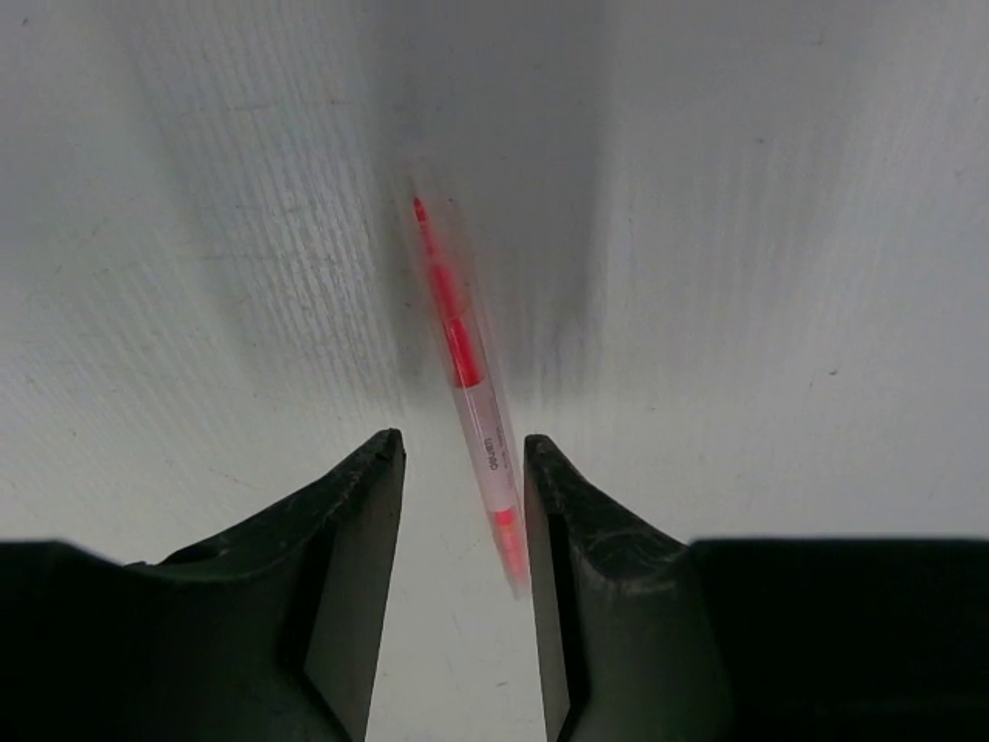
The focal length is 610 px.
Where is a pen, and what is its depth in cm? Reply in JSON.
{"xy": [475, 398], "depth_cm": 14.9}
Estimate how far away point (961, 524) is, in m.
0.199
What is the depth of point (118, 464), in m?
0.174
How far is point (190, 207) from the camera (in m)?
0.124
